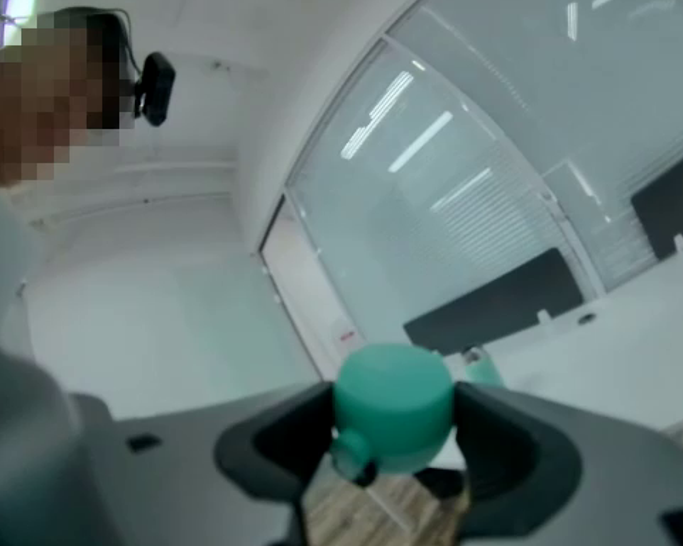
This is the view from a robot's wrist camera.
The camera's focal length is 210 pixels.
**Question:** I want to know how far the point at (382, 213) is from the camera. Answer in feet.
**Answer:** 3.5 ft.

**Question:** How far is the point at (256, 98) located from the point at (242, 274)? Answer in feet.
**Answer:** 6.2 ft.

**Question:** What is the distance between the camera and the point at (355, 182)? Answer in feet.
**Answer:** 3.8 ft.

**Question:** Which one's nearer, the point at (252, 360) or the point at (325, 362)?
**Answer:** The point at (252, 360).

**Question:** Tell me which of the point at (256, 98) and the point at (355, 301) is more distant from the lens.
**Answer:** The point at (256, 98).

